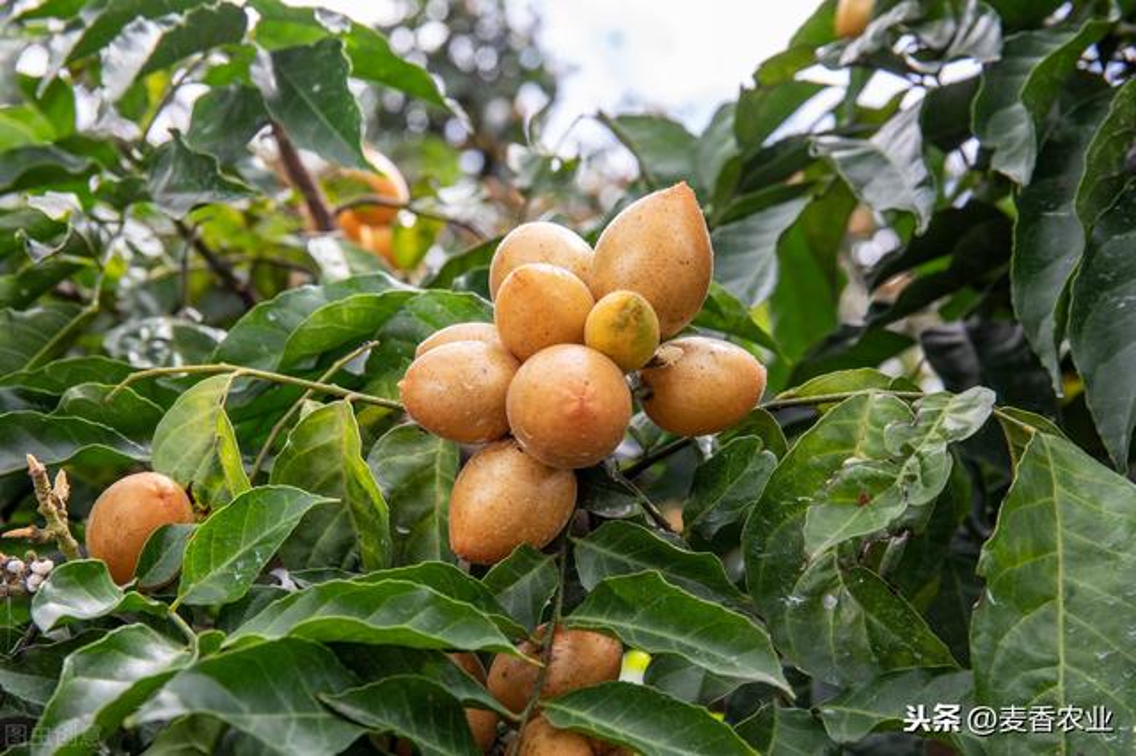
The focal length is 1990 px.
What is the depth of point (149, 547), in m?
0.684
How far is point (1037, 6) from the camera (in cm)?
93.6
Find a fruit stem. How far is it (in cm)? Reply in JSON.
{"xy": [260, 377], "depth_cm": 73.7}
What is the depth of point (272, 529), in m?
0.654
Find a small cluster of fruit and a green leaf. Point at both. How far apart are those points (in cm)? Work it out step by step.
Small cluster of fruit: at (574, 366), depth ≈ 64.4 cm
Green leaf: at (377, 618), depth ≈ 60.2 cm
Gap in the image plane ≈ 9.7 cm
Depth gap = 64.4 - 60.2 = 4.2 cm
Distance = √(gap in the image plane² + depth gap²) = √(9.7² + 4.2²) = 10.6 cm
